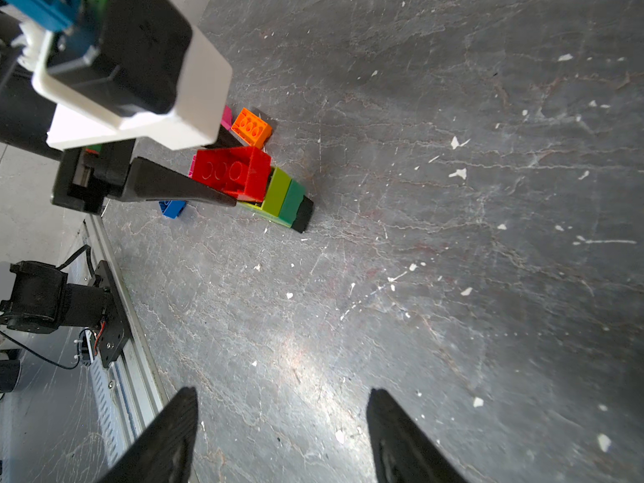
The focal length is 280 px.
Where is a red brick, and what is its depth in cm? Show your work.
Position in the image: (234, 171)
Edges: (225, 193), (234, 147)
Apparent size = sqrt((234 - 225)**2 + (193 - 147)**2) = 47 px
Physical size ~ 3.1 cm
Distance = focal length * physical size / apparent size = 280 * 3.1 / 47 = 18.5 cm
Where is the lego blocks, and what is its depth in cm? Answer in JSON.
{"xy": [288, 199], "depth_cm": 23.3}
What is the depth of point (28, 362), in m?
0.66
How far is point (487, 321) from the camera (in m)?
0.18
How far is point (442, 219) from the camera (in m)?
0.21
